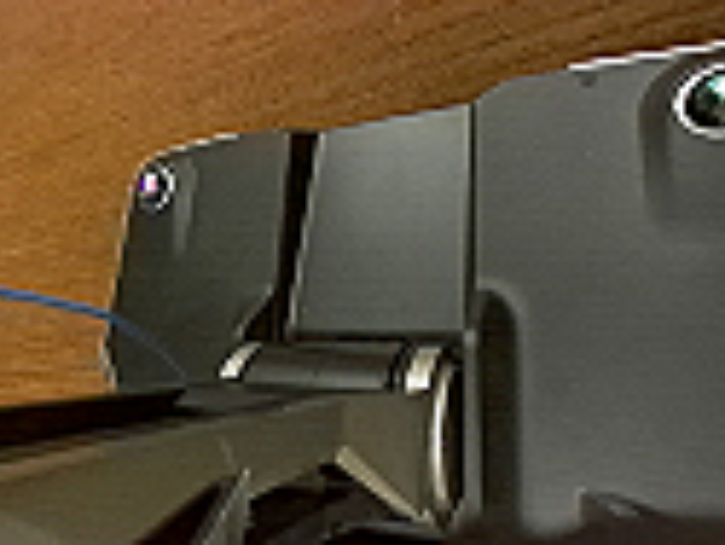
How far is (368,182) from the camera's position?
528mm

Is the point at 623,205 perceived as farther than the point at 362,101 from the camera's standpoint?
No

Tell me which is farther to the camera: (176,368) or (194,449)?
(176,368)

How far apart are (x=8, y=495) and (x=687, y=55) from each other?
482 millimetres

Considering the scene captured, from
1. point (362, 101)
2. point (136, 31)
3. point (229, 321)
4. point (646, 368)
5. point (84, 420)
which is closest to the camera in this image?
point (84, 420)

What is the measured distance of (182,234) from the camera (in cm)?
56.8

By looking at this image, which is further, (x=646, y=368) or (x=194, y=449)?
(x=646, y=368)

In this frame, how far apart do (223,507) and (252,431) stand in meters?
0.058

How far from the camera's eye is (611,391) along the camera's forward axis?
0.390 m

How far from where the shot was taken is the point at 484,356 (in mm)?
415

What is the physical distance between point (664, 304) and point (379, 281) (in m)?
0.230

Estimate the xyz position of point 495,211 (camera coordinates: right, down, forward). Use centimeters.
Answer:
(10.9, -5.0, 43.8)

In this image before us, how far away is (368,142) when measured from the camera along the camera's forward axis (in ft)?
1.771

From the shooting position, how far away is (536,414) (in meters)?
0.399

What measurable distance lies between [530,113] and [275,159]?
0.248m

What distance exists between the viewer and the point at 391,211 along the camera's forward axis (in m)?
0.512

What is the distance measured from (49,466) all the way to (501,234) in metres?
0.363

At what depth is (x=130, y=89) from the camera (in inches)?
39.19

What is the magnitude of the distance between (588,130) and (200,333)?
0.404 m

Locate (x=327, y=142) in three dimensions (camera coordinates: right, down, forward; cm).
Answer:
(-3.8, -13.9, 55.7)

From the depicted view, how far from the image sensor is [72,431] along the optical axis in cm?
20.2

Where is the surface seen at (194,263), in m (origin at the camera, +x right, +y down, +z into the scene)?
(-0.181, -0.009, 0.554)

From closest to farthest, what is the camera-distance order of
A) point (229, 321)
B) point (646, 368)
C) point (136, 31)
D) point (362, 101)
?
point (646, 368) → point (229, 321) → point (362, 101) → point (136, 31)
